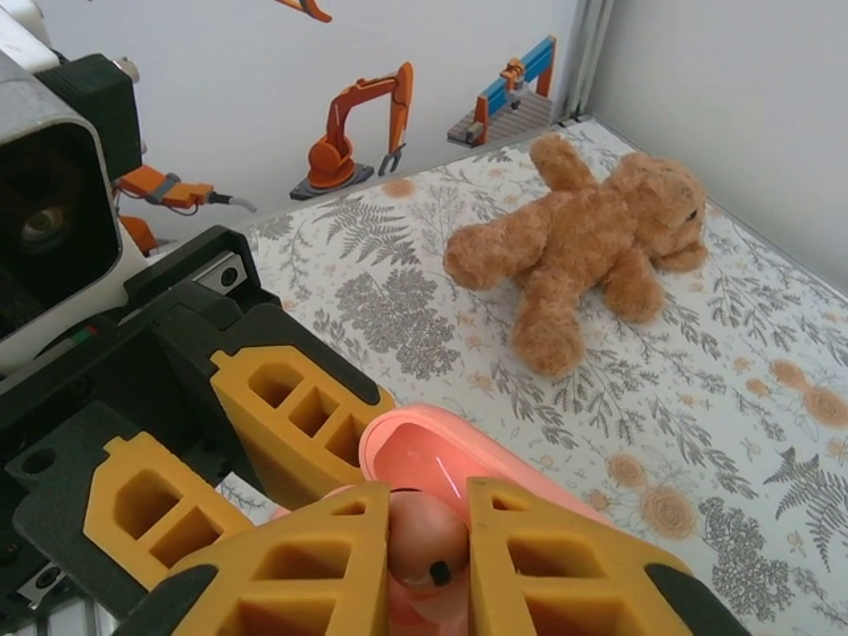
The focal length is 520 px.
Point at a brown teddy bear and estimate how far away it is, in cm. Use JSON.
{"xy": [590, 232], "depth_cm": 50.6}
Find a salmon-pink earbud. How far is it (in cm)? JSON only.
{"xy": [428, 537], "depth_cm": 8.5}
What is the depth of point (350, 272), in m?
0.574
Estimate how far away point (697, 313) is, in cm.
53.5
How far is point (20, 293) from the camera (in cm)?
9.3
